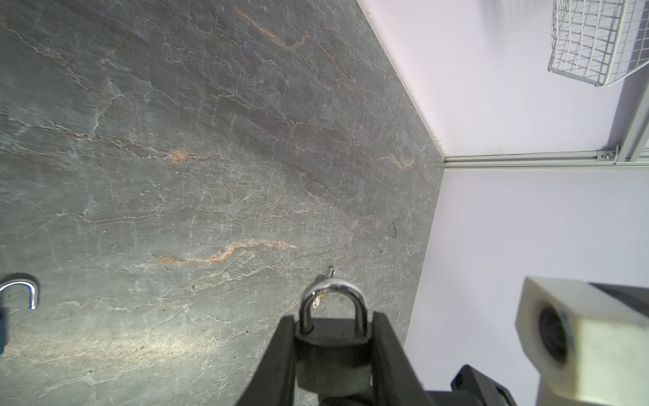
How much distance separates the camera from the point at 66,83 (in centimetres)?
17.6

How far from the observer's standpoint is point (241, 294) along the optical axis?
0.291 m

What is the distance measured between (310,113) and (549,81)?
0.497 meters

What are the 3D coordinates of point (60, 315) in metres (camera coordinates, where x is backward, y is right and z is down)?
(-0.183, -0.216, 0.087)

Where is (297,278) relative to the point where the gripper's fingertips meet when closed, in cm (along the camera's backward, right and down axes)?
(-26.0, -4.7, 6.4)

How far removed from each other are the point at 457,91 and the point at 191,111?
57.2 cm

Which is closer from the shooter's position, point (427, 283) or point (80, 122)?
point (80, 122)

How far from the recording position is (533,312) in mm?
95

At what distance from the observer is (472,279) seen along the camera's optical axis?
2.113 feet

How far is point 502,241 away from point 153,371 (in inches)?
30.69

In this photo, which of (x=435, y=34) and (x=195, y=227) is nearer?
(x=195, y=227)

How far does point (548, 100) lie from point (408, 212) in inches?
14.63

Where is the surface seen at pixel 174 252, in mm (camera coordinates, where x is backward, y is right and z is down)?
(-235, -159, 51)

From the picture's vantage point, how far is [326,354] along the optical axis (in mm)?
80

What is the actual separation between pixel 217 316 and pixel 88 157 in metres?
0.194

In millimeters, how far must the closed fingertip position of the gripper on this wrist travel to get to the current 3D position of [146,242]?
214

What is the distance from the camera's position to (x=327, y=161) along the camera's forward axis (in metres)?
0.380

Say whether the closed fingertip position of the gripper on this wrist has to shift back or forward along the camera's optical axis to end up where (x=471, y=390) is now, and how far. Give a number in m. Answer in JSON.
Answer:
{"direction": "forward", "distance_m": 0.035}

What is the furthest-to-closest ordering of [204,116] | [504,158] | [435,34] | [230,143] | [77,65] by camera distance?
[504,158] > [435,34] > [230,143] > [204,116] > [77,65]

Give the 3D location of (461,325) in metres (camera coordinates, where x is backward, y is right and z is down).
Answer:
(-0.621, 0.361, 0.321)

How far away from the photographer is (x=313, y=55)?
342mm

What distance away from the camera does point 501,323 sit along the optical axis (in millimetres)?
579

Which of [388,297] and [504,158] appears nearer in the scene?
[388,297]

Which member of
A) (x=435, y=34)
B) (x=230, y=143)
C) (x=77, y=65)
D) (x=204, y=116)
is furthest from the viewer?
(x=435, y=34)

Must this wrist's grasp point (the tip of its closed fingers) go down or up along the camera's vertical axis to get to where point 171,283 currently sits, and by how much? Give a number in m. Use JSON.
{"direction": "down", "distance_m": 0.029}

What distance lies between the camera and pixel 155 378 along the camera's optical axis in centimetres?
23.2

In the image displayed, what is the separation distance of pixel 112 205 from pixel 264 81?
20.3 centimetres
